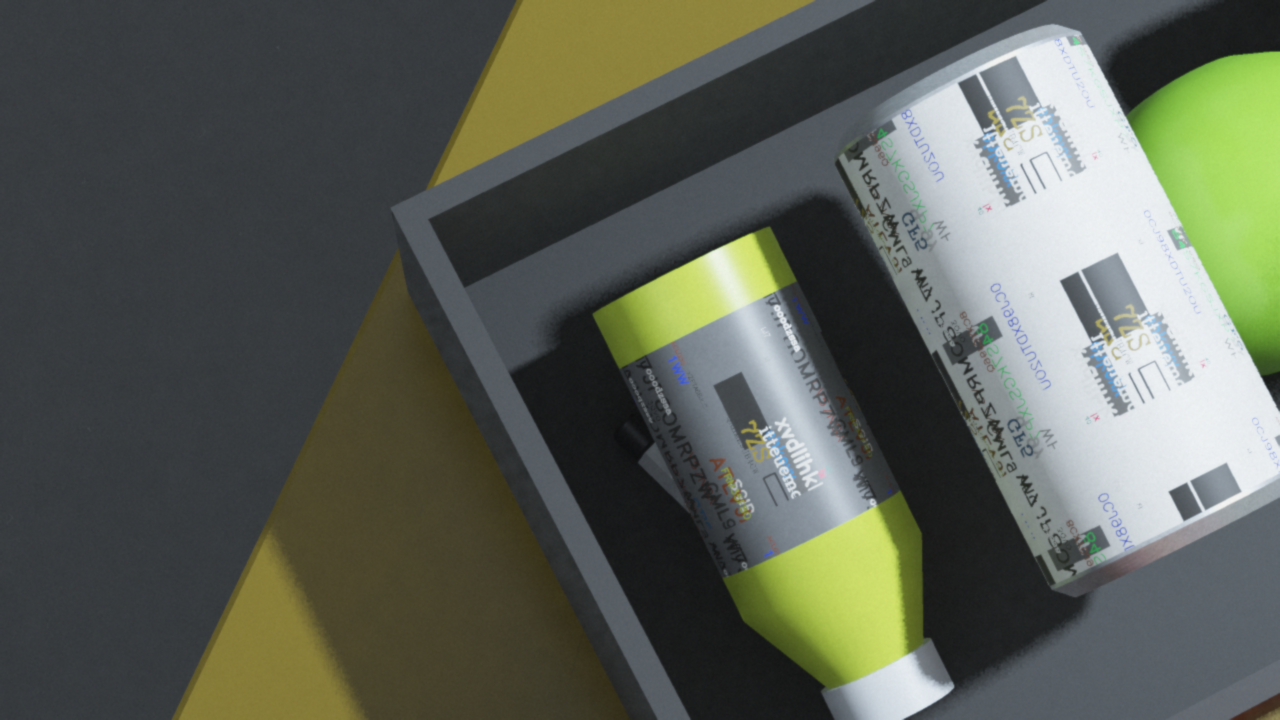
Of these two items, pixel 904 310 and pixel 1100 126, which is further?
pixel 904 310

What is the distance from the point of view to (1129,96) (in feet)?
2.914

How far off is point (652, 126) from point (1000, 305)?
11.0 centimetres

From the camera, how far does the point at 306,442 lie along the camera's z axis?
0.866m

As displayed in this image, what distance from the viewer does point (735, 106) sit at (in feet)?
2.762

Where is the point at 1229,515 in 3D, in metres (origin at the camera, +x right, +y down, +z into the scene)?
(0.133, 0.035, 0.754)

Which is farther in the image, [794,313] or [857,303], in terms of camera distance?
[857,303]

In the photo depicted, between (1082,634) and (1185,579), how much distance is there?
0.030 m

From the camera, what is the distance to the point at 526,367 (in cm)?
86.7

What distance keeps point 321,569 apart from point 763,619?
0.401 ft

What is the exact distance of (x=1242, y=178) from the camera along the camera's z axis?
79.7cm

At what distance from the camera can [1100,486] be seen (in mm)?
756

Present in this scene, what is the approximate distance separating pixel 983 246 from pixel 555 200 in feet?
0.419

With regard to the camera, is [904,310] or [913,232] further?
[904,310]

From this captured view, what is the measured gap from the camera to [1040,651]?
850 millimetres

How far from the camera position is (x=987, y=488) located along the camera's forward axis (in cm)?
86.1

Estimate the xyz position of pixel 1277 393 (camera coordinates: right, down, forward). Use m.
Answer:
(0.166, 0.009, 0.868)
